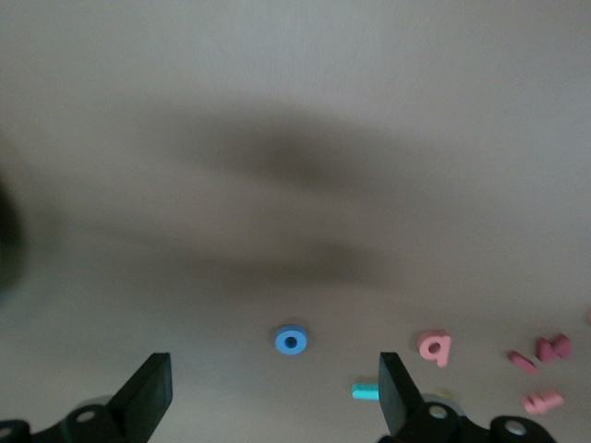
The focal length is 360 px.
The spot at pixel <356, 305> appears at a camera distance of 28 centimeters.
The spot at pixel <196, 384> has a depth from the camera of 31 centimeters.
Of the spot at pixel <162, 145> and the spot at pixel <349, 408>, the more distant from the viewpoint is the spot at pixel <349, 408>.
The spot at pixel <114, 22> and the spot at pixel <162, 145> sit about 7 centimeters from each other.
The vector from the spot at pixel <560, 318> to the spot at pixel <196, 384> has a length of 31 centimeters.
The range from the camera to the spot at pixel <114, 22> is 20 centimeters.
